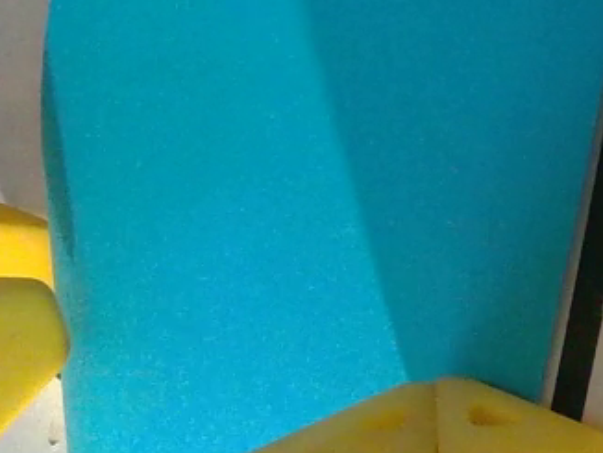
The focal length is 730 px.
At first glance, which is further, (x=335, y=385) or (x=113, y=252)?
(x=113, y=252)

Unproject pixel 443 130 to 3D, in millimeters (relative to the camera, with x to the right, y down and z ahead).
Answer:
(17, -12, 87)

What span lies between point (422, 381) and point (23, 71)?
0.121 metres

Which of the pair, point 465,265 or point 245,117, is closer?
point 465,265

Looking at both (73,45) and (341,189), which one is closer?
(341,189)

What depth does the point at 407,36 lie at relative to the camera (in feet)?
0.289

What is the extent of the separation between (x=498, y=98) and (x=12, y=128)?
130 mm

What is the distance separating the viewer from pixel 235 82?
114 mm

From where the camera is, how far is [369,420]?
0.081m

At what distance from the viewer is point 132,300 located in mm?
147

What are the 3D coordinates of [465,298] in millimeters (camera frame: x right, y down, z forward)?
(20, 9, 89)

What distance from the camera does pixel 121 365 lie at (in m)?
0.153

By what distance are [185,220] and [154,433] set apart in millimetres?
44

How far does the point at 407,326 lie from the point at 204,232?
0.044 m

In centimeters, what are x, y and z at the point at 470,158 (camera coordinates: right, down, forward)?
(2.0, -0.8, 8.5)

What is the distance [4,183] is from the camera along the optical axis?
182 mm

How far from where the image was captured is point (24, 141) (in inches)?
6.76

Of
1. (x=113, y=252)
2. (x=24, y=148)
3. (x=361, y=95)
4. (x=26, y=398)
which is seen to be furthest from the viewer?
(x=24, y=148)

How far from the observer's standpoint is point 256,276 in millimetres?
117

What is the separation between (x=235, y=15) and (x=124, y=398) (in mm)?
81

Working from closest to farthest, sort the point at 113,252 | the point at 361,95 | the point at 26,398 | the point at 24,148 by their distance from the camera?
1. the point at 361,95
2. the point at 26,398
3. the point at 113,252
4. the point at 24,148

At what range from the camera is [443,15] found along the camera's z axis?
8.4 centimetres

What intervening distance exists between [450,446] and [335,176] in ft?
0.135
